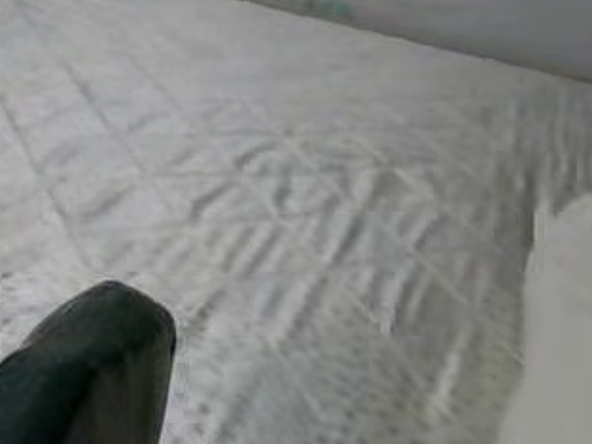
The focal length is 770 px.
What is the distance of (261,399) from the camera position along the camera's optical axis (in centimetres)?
52.8

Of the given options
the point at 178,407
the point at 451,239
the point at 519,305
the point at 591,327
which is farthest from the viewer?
the point at 451,239

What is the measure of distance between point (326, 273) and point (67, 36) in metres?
0.648

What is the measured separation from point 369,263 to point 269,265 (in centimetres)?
9.4

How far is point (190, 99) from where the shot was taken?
0.990m

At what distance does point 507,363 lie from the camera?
1.974 feet

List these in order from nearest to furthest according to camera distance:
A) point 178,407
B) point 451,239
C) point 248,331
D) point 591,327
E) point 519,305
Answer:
point 591,327 → point 178,407 → point 248,331 → point 519,305 → point 451,239

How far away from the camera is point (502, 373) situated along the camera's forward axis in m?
0.588

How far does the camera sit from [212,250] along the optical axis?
69.1cm

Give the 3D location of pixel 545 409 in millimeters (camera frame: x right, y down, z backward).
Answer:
(133, 99, -392)

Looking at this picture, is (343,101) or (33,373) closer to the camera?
(33,373)

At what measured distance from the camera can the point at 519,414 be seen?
0.414 metres

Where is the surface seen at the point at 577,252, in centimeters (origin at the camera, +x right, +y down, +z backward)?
(21.2, 2.2, -56.2)

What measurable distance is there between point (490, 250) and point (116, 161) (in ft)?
1.287

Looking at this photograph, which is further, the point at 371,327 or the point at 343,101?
the point at 343,101

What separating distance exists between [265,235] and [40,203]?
204mm

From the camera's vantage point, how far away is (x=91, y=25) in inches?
47.16

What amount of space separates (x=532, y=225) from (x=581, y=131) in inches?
12.89

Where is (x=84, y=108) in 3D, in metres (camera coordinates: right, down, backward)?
(-0.241, -0.128, -0.925)

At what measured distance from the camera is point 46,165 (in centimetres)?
79.2

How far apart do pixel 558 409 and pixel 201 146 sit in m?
0.573

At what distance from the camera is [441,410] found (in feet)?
1.782

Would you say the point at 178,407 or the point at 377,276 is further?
the point at 377,276
